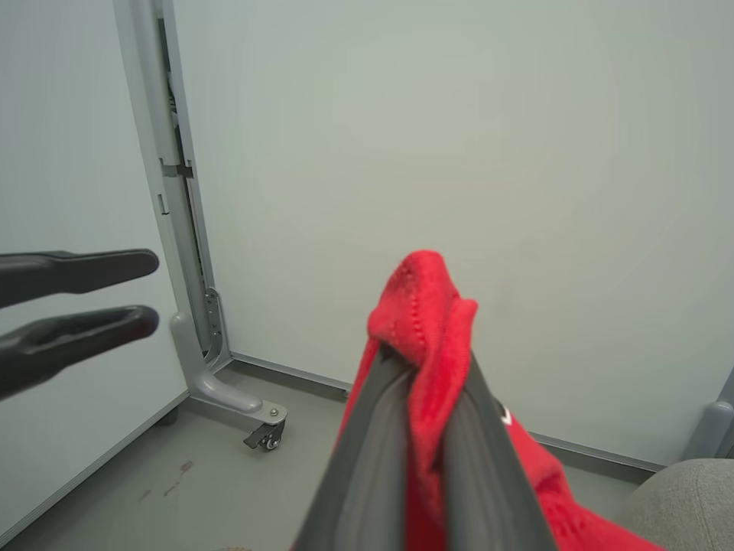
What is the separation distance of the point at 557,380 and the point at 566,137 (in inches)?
15.68

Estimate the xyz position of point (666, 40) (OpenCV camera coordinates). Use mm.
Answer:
(358, -284, 396)

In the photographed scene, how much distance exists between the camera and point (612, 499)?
0.616 meters

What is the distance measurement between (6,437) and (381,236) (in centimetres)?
58.0

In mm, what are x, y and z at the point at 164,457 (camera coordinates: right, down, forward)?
(-382, 344, 744)

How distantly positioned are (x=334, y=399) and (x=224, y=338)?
28.7cm

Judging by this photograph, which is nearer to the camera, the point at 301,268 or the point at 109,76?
the point at 109,76

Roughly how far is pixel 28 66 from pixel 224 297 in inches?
19.48

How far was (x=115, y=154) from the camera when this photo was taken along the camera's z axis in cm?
57.3

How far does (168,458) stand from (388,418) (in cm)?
83.1

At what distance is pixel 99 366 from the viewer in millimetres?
613

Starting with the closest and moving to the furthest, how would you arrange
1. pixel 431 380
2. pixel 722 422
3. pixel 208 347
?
pixel 431 380, pixel 722 422, pixel 208 347

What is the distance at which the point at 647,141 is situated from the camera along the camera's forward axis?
0.443 metres

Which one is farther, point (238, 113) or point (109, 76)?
point (238, 113)

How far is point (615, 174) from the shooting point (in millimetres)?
471

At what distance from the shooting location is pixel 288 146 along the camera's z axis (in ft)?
2.132

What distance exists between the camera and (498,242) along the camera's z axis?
570 millimetres

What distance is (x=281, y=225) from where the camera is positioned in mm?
718

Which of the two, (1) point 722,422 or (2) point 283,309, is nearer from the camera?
(1) point 722,422

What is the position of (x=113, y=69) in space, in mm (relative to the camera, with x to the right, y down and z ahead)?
(-350, -285, 542)

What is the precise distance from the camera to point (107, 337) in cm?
12.5

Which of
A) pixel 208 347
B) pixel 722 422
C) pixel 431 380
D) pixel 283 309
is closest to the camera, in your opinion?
pixel 431 380

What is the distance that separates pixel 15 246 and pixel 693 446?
3.342 ft
